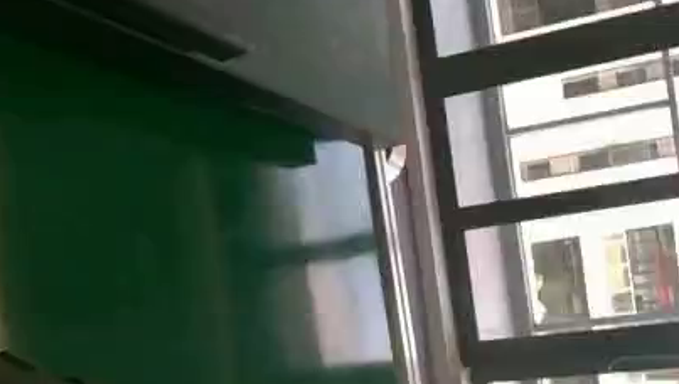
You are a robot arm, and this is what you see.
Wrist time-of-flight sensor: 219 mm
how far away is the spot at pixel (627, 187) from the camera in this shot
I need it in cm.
Around 256.6 cm

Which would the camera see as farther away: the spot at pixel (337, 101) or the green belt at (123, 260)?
The spot at pixel (337, 101)

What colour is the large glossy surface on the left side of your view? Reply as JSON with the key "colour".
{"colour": "green"}

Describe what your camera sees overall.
A smooth, shiny green surface fills much of the left side, with a grey panel above it and a metallic rail along its edge. On the right, dark bars frame windows, through which a pale building is visible in bright daylight. The picture is somewhat blurry and tilted.

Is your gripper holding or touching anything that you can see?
Nothing that can be seen.

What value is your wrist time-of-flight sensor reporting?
My wrist time-of-flight sensor is reporting 219 mm.

